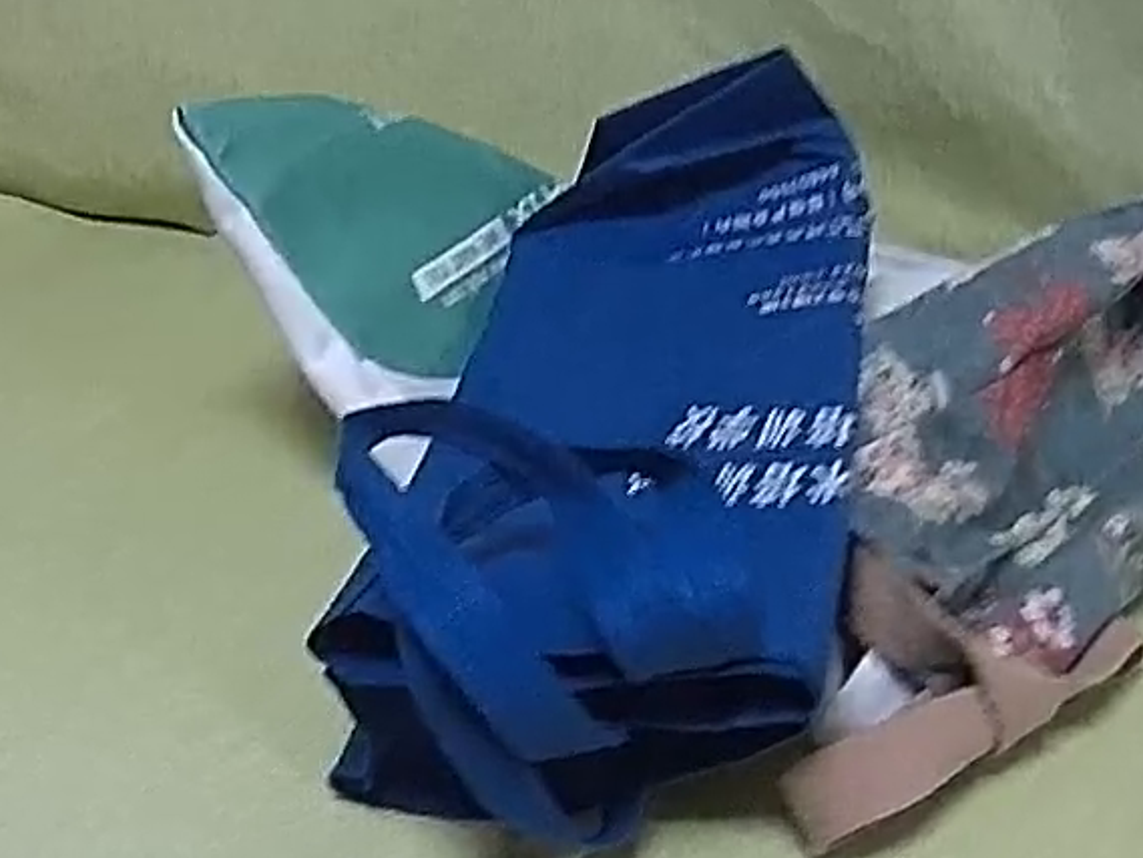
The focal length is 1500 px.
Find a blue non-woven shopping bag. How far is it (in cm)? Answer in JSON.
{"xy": [593, 597], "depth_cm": 38.8}
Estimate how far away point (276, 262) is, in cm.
56.4
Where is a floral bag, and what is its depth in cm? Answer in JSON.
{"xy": [1073, 406], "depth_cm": 48.6}
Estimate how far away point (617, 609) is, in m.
0.381
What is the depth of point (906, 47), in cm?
67.7
